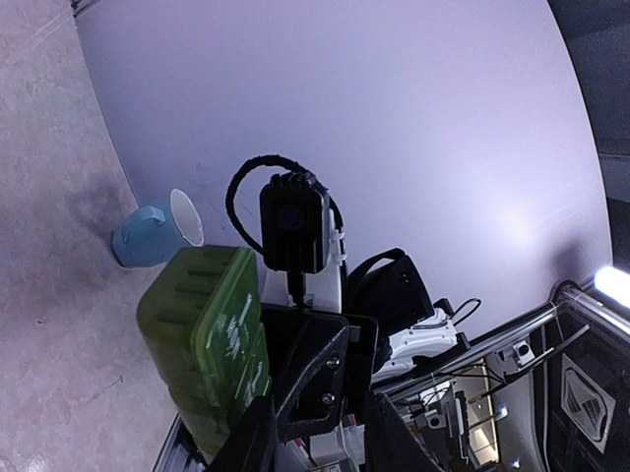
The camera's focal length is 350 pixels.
In this photo, of pixel [522, 260] and pixel [288, 267], the one closer to the camera is pixel [288, 267].
A straight line from pixel [493, 408] to pixel [288, 267] would be 249.8 inches long.
Along the camera's viewing axis, pixel [51, 99] is 13.9 inches out.
